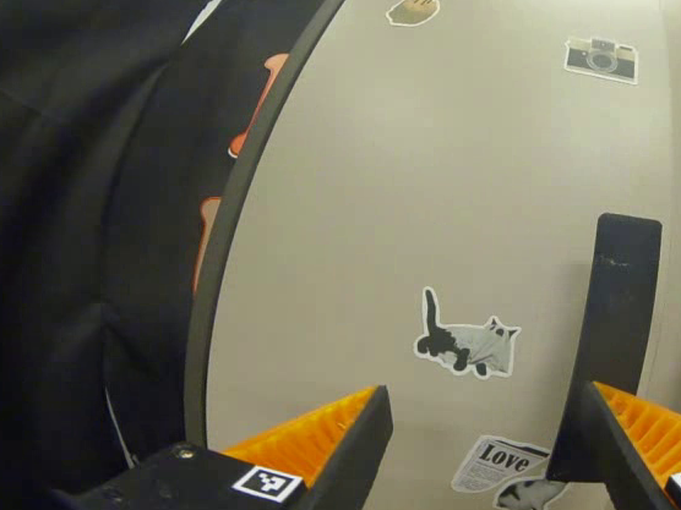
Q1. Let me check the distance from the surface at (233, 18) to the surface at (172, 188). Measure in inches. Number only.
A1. 21.1

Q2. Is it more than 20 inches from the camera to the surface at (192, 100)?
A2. yes

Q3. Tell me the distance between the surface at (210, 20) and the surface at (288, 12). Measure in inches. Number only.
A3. 9.2

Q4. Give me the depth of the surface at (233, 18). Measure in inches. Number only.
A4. 34.1

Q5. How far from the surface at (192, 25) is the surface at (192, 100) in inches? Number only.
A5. 11.4

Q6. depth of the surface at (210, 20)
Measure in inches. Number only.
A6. 34.1

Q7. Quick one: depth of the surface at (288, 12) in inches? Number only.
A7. 33.6

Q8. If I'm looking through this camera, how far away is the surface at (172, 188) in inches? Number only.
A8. 32.1

